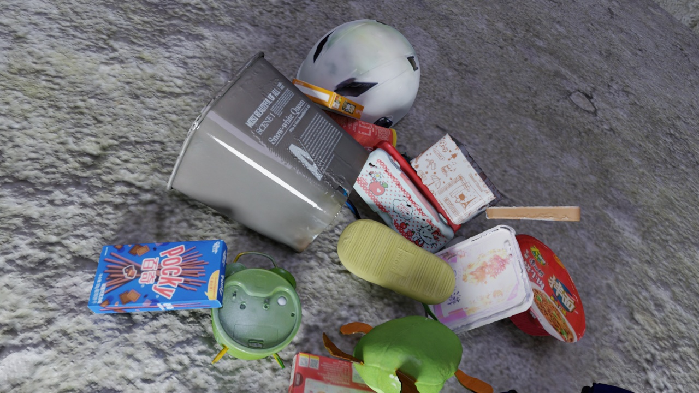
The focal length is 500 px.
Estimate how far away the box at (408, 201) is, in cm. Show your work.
Endpoints: (364, 163), (440, 249)
Real size ≈ 19.5 cm
Apparent size = √((440 - 364)² + (249 - 163)²) = 115 px
Depth = focal length × real size / apparent size = 500 × 19.5 / 115 = 84.8 cm
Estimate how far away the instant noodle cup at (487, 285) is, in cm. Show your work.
Endpoints: (430, 307), (527, 274)
Real size ≈ 15.9 cm
Apparent size = √((527 - 430)² + (307 - 274)²) = 102 px
Depth = focal length × real size / apparent size = 500 × 15.9 / 102 = 77.9 cm
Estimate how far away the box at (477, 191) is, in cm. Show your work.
Endpoints: (436, 142), (577, 221)
Real size ≈ 26.6 cm
Apparent size = √((577 - 436)² + (221 - 142)²) = 162 px
Depth = focal length × real size / apparent size = 500 × 26.6 / 162 = 82.1 cm
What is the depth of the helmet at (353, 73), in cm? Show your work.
Endpoints: (317, 40), (414, 102)
Real size ≈ 22.0 cm
Apparent size = √((414 - 317)² + (102 - 40)²) = 115 px
Depth = focal length × real size / apparent size = 500 × 22.0 / 115 = 95.7 cm
